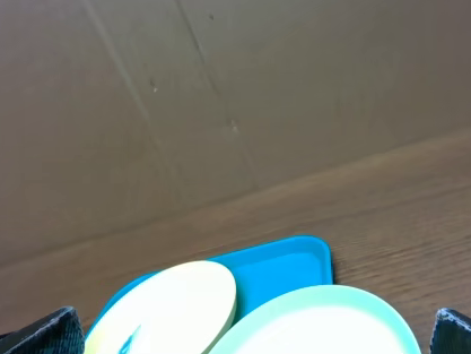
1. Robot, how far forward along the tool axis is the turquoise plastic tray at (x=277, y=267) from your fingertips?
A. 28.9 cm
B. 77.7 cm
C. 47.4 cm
A.
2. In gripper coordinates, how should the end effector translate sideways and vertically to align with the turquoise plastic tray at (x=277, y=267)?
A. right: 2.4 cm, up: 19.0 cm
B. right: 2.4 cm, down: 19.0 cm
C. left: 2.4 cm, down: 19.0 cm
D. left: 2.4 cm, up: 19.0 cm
B.
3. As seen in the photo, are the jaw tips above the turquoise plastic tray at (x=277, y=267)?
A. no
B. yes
A.
